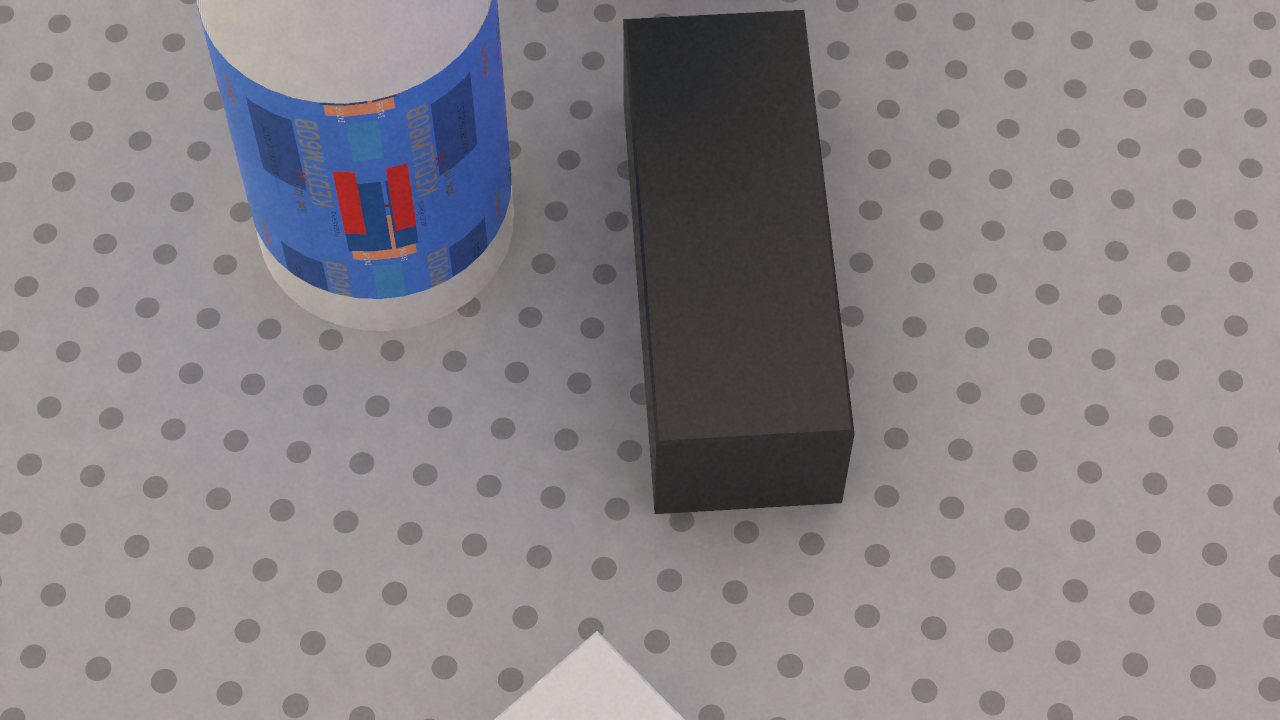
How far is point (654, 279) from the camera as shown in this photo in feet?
1.724

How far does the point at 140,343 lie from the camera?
1.832 ft

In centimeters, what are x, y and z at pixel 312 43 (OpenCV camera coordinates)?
(-6.1, -5.9, 46.4)

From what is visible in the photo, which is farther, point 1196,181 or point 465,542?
point 1196,181

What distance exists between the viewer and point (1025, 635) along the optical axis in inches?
20.73

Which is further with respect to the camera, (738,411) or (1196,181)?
(1196,181)

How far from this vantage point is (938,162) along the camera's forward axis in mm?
581

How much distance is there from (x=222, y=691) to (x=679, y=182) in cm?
14.5

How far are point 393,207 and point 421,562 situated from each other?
3.05 inches

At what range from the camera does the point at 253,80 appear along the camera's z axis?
1.577ft

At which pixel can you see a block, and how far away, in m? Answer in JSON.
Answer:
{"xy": [734, 264], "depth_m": 0.527}

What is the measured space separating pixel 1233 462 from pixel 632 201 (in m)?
0.146

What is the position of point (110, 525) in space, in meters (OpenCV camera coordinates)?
(-0.114, 0.036, 0.538)

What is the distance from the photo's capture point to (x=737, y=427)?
509mm

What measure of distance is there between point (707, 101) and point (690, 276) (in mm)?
44

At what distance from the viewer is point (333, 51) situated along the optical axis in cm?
46.4

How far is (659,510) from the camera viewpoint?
1.761 feet

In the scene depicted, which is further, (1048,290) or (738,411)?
(1048,290)
